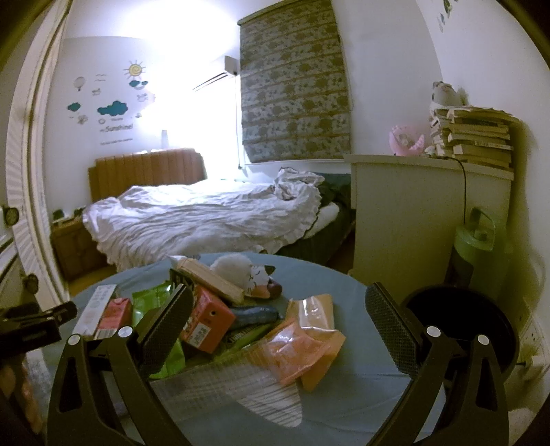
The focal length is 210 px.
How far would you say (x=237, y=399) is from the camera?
0.474ft

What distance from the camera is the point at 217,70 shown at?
1.972 metres

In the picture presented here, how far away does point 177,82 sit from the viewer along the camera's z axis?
2.157 metres

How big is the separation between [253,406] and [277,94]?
231.3cm

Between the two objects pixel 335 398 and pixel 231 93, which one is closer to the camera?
pixel 335 398

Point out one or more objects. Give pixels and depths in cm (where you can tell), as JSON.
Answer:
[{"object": "white carton", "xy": [95, 309]}, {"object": "white cabinet", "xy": [413, 220], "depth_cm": 55.7}, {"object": "red box", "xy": [206, 323], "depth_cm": 17.5}, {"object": "black round bin", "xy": [461, 329]}, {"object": "green canister", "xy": [478, 254]}]

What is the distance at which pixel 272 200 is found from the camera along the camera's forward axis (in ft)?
5.261

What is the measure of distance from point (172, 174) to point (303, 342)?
8.785 feet

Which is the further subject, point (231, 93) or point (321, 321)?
point (231, 93)

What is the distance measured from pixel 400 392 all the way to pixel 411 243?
558mm

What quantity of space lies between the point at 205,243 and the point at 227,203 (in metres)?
1.030

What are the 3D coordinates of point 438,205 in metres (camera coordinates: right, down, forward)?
(0.480, -0.073, 0.494)

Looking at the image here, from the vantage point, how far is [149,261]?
2.343 ft

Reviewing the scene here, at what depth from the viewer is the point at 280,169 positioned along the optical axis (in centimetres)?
192.0

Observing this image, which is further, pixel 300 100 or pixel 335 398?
pixel 300 100

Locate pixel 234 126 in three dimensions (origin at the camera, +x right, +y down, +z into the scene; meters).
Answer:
(-0.508, -1.229, 2.292)

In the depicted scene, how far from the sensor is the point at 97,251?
142.9 cm

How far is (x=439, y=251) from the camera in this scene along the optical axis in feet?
1.711
